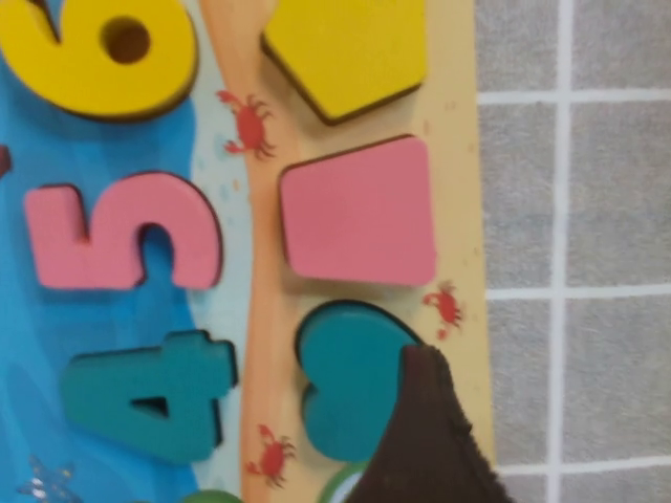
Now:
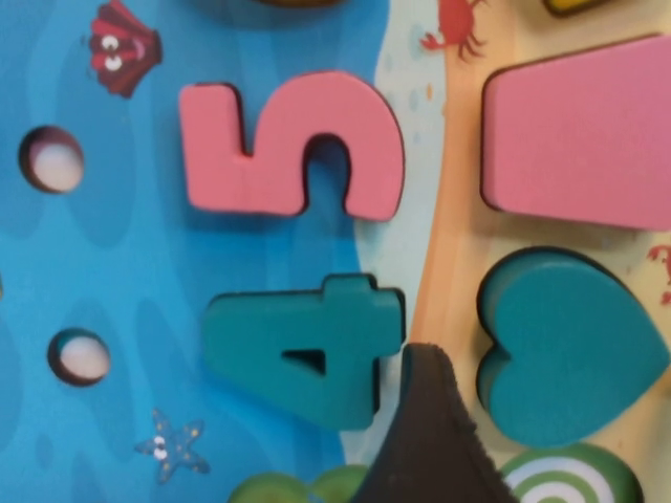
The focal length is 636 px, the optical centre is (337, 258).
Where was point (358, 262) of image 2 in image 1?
[193, 321]
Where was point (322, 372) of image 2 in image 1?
[166, 415]
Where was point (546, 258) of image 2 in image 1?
[340, 309]
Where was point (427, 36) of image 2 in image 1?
[229, 142]
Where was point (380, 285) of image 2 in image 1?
[212, 338]
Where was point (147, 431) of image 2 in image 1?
[25, 474]
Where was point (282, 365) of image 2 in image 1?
[131, 411]
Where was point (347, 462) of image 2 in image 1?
[200, 488]
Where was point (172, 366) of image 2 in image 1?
[41, 418]
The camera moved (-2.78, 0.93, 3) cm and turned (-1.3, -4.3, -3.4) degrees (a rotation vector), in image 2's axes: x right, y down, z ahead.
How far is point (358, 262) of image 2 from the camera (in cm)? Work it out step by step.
Same point in image 1: (193, 321)
Lens distortion: small
Without the rotation = (193, 321) rotated by (1.3, 4.3, 3.4) degrees = (240, 299)
Parallax in x = 240 - 358 = -118 px
Pixels from centre = 240 - 337 = -97 px
Depth = (focal length · move right - pixels from centre · move ahead) / parallax = (636 · (-2.78) - (-97) · 3) / (-118) = (-1768.08 - (-291)) / (-118) = -1477.08 / (-118) = 12.5 cm
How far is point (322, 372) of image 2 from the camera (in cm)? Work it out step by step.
Same point in image 1: (166, 415)
Lens distortion: small
Without the rotation = (166, 415) rotated by (1.3, 4.3, 3.4) degrees = (209, 388)
Parallax in x = 209 - 322 = -113 px
Pixels from centre = 209 - 337 = -128 px
Depth = (focal length · move right - pixels from centre · move ahead) / parallax = (636 · (-2.78) - (-128) · 3) / (-113) = (-1768.08 - (-384)) / (-113) = -1384.08 / (-113) = 12.2 cm
